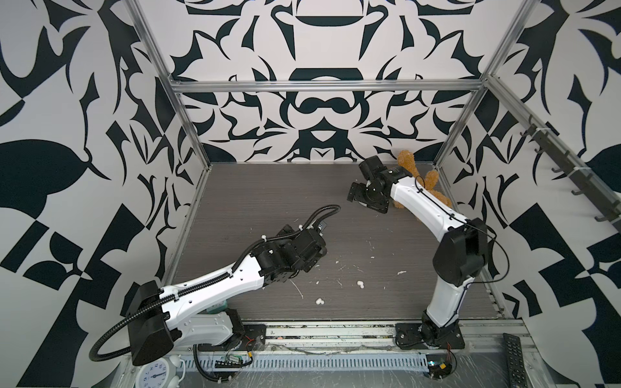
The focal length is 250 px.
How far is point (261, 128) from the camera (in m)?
1.134
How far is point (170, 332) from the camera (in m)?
0.428
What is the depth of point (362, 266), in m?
0.900
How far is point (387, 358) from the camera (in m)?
0.725
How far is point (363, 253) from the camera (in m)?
0.936
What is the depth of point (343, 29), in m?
0.826
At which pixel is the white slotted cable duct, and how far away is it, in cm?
(258, 361), 71.9 cm
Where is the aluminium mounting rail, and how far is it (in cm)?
(302, 336), 76.7 cm
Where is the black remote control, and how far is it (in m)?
(517, 378), 0.686 m
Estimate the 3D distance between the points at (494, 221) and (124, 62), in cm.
135.2
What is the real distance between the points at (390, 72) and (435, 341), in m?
0.911
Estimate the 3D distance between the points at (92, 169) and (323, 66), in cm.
78.4
